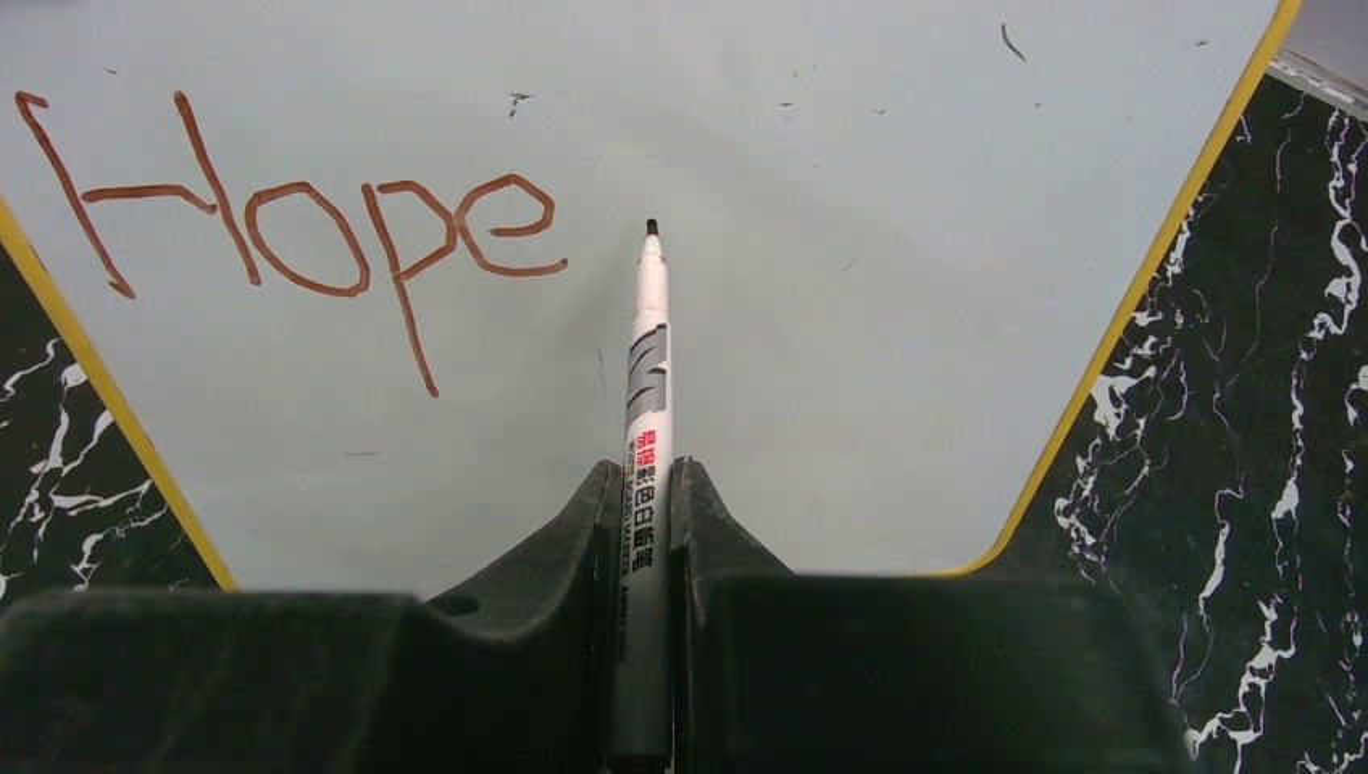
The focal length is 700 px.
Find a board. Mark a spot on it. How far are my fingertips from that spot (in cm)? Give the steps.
Where the fingertips would meet: at (648, 477), depth: about 14.9 cm
Board: at (334, 189), depth: about 19.0 cm
Ahead = object depth - fingertip depth = 19.0 - 14.9 = 4.1 cm
Right of the fingertips: about -8.8 cm
Down from the fingertips: about -7.4 cm
Total distance = sqrt(ahead^2 + right^2 + down^2) = sqrt(4.1^2 + (-8.8)^2 + (-7.4)^2) = 12.2 cm
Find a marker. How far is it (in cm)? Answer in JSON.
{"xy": [642, 700], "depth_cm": 10.0}
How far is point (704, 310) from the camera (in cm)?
23.0
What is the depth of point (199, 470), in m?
0.244
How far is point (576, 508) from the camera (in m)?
0.115
